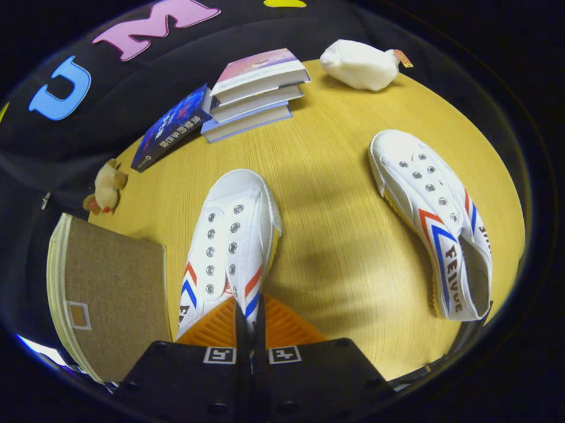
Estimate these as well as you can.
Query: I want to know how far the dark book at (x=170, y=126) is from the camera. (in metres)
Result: 0.316
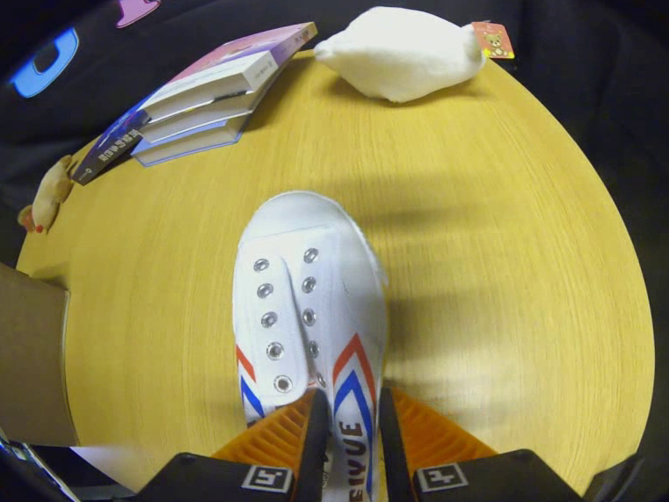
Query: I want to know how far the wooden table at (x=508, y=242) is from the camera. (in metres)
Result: 0.179
